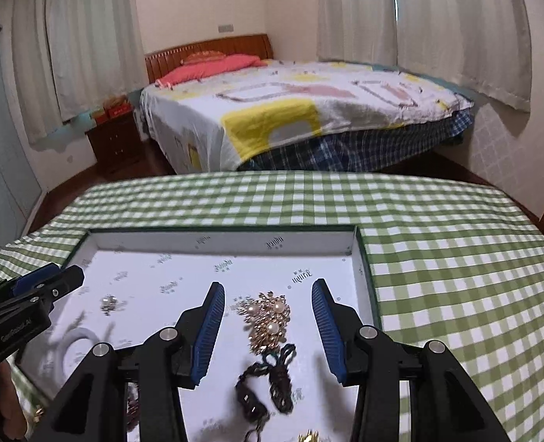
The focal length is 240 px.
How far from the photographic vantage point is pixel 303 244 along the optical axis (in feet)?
0.735

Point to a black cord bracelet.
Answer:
(280,387)

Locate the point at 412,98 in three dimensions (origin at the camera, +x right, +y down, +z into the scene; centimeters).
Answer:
(57.2, -50.2, 75.3)

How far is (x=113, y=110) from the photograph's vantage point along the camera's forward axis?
5.182ft

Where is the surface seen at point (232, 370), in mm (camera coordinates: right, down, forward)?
(-29, 110, 150)

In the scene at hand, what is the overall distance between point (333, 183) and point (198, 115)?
34.1 cm

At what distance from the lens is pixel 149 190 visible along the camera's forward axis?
415mm

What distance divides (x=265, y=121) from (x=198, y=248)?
0.305 m

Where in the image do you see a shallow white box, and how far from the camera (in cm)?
[357,263], 20.0 cm

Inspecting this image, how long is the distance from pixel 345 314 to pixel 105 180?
2236 mm

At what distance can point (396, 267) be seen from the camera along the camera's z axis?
209mm

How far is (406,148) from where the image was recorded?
2.452 feet

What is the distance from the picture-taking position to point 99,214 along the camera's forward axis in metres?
0.376

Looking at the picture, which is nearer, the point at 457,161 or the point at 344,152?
the point at 344,152

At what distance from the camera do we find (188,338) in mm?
73

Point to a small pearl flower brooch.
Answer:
[108, 303]

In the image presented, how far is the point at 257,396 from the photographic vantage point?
0.419 feet

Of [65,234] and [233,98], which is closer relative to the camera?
[65,234]

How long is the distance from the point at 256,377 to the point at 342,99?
599mm

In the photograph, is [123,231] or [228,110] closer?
[123,231]

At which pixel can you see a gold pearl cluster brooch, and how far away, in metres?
(268,321), 0.171 metres
